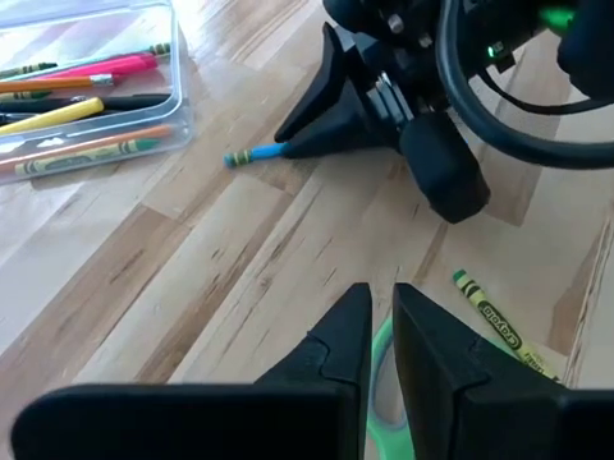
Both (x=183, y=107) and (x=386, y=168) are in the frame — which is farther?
(x=183, y=107)

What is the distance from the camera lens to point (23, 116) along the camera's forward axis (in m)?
0.325

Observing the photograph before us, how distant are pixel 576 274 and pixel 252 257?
0.609 feet

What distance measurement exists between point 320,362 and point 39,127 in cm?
32.6

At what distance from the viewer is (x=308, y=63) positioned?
0.329 m

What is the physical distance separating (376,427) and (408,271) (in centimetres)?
8.5

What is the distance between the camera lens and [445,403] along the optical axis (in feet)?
0.216

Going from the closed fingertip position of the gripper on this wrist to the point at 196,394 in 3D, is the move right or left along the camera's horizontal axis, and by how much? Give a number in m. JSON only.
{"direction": "left", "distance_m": 0.031}

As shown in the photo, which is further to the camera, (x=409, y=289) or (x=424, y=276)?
(x=424, y=276)

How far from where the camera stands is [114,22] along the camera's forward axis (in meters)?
0.377

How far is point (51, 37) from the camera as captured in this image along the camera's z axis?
37.2cm

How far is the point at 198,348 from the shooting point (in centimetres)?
22.3

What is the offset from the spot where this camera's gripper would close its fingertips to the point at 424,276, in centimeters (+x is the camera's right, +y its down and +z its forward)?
(4.5, 0.6, 12.1)

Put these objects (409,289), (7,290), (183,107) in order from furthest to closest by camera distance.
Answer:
1. (183,107)
2. (7,290)
3. (409,289)

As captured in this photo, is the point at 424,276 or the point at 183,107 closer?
the point at 424,276

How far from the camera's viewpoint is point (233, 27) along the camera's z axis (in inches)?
14.18

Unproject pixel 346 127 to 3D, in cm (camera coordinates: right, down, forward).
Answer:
(2.3, -6.0, 24.0)

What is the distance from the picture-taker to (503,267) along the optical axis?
225mm

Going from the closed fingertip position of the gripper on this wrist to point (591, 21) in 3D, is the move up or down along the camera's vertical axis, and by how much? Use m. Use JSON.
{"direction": "up", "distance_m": 0.089}

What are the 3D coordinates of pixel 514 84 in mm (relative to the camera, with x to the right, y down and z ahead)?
(156, -109, 296)

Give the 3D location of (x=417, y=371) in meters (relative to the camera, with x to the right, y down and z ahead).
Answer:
(0.022, 0.029, 0.081)

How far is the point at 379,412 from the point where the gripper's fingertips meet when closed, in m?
0.111

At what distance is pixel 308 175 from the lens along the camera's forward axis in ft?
0.895

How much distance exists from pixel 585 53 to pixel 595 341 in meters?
0.147

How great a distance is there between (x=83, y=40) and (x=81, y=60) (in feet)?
0.089

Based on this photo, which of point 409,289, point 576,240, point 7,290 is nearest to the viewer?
point 409,289

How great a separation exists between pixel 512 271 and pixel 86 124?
0.300 metres
